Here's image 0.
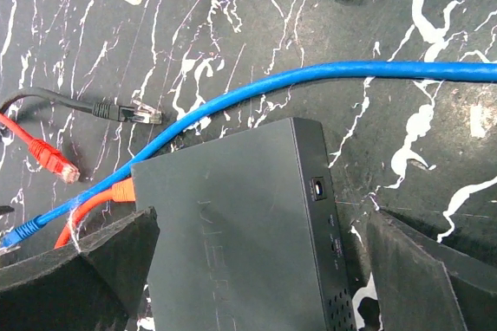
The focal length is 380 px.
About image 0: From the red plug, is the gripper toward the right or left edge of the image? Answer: right
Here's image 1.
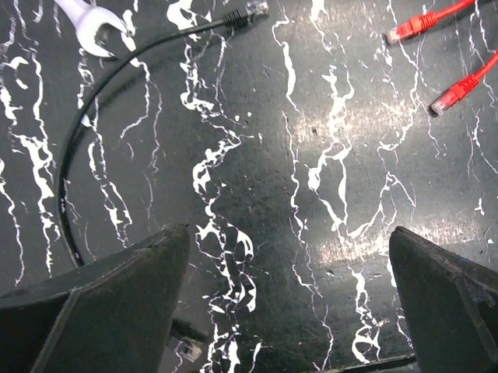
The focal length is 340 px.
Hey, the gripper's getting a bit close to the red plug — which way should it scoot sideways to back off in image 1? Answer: left
